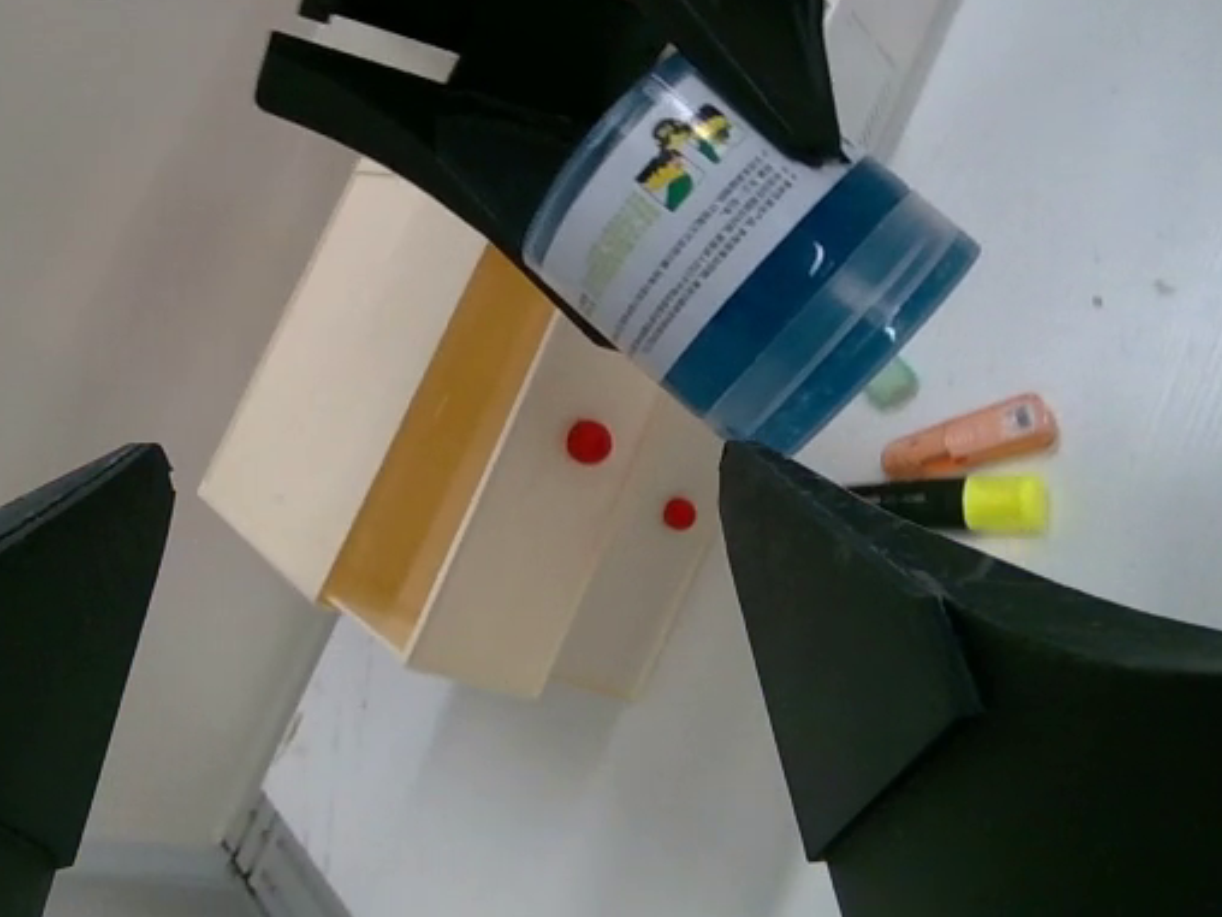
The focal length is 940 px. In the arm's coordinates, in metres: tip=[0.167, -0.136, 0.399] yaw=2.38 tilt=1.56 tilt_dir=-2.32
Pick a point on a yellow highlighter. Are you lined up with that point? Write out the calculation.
Yellow highlighter: pixel (982, 501)
Where the gripper would land if lowered vertically: (1172, 827)
Error right in the image ≈ -0.017 m
Error up in the image ≈ 0.144 m
Image right, in the arm's axes = (cos(yaw), sin(yaw)) = (cos(2.38), sin(2.38)) = (-0.724, 0.690)
Image up, in the arm's axes = (-sin(yaw), cos(yaw)) = (-0.690, -0.724)
Move = error right × image right + error up × image up = -0.017 × (-0.724, 0.690) + 0.144 × (-0.690, -0.724) = (-0.087, -0.116) m
Target = tip + move = (0.167, -0.136) + (-0.087, -0.116) = (0.080, -0.252) m
Distance to move = √((-0.087)² + (-0.116)²) = 0.145 m
Lined up (within 0.02 m)? 0.145 ≥ 0.02, so no
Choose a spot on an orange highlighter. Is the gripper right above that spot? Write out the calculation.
Orange highlighter: pixel (1021, 424)
Where the gripper would land if lowered vertically: (1172, 827)
Error right in the image ≈ 0.011 m, after correcting for the viewing angle (in raw pixels, the point is left of the landing spot)
Error up in the image ≈ 0.175 m
Image right, in the arm's axes = (cos(yaw), sin(yaw)) = (cos(2.38), sin(2.38)) = (-0.724, 0.690)
Image up, in the arm's axes = (-sin(yaw), cos(yaw)) = (-0.690, -0.724)
Move = error right × image right + error up × image up = 0.011 × (-0.724, 0.690) + 0.175 × (-0.690, -0.724) = (-0.129, -0.119) m
Target = tip + move = (0.167, -0.136) + (-0.129, -0.119) = (0.038, -0.255) m
Distance to move = √((-0.129)² + (-0.119)²) = 0.176 m
Lined up (within 0.02 m)? 0.176 ≥ 0.02, so no
